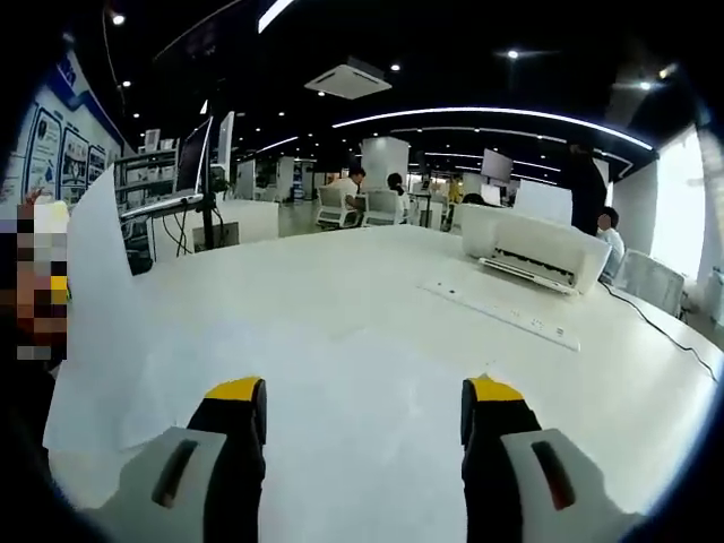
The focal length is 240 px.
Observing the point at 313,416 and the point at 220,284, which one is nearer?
the point at 313,416

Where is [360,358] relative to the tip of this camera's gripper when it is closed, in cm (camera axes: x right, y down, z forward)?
(-1.4, 2.5, 9.4)

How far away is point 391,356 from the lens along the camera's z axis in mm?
226

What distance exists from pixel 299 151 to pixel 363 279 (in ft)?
17.483

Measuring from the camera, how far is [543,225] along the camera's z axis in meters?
0.445

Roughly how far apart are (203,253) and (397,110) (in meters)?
4.596

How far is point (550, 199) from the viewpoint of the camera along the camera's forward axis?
61.0 cm

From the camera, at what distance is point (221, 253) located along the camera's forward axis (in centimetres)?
50.2

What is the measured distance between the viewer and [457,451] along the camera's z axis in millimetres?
122

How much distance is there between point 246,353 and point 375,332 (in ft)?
0.470

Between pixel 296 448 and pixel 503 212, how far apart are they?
24.29 inches

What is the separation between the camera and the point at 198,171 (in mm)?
505

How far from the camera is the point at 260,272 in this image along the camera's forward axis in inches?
16.48

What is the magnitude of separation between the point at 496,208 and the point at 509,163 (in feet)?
9.368

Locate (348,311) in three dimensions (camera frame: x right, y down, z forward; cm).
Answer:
(-1.8, 4.8, 30.8)

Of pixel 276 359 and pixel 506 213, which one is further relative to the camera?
pixel 506 213

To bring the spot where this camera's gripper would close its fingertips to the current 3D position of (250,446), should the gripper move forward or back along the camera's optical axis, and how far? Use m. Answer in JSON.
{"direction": "back", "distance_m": 0.069}

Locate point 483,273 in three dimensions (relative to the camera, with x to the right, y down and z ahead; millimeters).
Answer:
(281, -5, 506)

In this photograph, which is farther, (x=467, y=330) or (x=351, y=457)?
(x=467, y=330)

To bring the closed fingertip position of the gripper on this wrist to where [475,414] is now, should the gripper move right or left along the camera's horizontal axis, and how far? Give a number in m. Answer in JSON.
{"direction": "right", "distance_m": 0.033}

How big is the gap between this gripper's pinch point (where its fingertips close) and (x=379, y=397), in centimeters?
6.4

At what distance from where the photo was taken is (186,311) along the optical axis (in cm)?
25.9

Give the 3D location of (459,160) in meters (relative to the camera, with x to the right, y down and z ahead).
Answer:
(2.213, -2.633, 4.680)

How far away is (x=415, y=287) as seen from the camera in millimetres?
400

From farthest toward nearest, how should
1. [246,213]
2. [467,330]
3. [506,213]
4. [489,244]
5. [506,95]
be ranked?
[506,95]
[246,213]
[489,244]
[506,213]
[467,330]

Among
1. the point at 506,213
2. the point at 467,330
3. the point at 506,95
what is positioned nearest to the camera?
the point at 467,330

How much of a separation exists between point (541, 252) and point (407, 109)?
14.369 feet
